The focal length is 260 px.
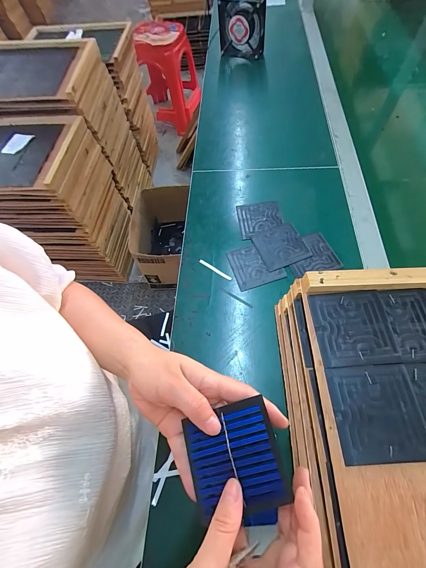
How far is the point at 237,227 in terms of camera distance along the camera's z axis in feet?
1.565

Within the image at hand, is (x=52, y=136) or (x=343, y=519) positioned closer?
(x=343, y=519)

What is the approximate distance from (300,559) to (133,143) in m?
1.423

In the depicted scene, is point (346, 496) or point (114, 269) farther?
point (114, 269)

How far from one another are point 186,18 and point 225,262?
7.109ft

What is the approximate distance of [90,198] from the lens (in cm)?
91.7

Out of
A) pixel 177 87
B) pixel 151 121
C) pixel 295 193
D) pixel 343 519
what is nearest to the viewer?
pixel 343 519

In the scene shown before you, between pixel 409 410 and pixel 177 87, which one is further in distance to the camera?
pixel 177 87

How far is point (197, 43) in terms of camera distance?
5.811 feet

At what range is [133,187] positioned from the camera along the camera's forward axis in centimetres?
124.3

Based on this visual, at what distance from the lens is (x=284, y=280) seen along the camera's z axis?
16.57 inches

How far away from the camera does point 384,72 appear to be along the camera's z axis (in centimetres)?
107.2

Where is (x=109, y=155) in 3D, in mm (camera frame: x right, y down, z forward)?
(-395, -497, 1018)

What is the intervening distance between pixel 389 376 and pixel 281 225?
0.295m

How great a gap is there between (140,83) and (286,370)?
1.516 meters

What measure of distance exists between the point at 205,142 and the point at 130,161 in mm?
763

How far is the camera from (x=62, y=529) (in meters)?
0.215

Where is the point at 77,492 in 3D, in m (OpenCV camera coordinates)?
(-0.115, 0.178, 0.236)

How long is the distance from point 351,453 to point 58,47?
4.087 feet

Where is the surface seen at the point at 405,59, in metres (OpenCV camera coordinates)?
(0.725, -0.843, 0.939)

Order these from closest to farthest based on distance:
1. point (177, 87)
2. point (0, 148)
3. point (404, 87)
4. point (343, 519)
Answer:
point (343, 519) → point (0, 148) → point (404, 87) → point (177, 87)

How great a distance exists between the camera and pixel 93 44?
879 mm

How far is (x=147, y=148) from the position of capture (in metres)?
1.404
